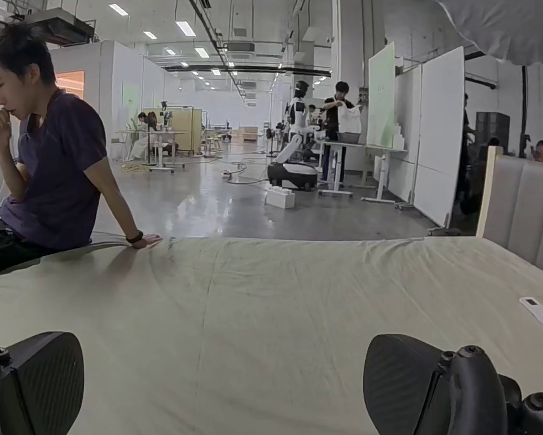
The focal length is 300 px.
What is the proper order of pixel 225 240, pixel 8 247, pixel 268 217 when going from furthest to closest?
pixel 268 217 → pixel 225 240 → pixel 8 247

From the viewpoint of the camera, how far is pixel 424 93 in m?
3.092

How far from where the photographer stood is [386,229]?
287.2 centimetres

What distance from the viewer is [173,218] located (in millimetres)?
2838

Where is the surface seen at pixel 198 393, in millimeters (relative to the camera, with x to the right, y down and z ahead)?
(-98, 260, 381)

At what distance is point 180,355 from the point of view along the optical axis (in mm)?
454

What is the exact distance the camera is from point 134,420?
312mm

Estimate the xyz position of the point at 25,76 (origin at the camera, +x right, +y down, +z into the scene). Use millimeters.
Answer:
(-610, -354, 518)

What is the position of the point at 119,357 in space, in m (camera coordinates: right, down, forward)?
(-0.244, 0.240, 0.420)

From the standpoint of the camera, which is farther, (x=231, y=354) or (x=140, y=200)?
(x=140, y=200)

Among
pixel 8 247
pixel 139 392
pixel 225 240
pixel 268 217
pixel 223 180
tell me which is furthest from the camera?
pixel 223 180

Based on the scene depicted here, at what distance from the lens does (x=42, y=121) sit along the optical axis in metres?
0.630

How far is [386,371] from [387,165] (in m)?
4.611

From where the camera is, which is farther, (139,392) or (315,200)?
(315,200)

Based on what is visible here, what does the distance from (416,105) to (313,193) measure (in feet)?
5.940

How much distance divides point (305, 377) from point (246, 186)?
397.0cm

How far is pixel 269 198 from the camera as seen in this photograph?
348.0 centimetres

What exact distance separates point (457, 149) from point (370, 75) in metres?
2.362

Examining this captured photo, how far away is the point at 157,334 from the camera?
49.5 cm

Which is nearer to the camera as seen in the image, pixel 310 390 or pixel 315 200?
pixel 310 390

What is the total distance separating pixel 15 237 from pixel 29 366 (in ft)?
2.904

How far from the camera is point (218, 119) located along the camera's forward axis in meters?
6.075

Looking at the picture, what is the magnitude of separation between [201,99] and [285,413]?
21.034 ft
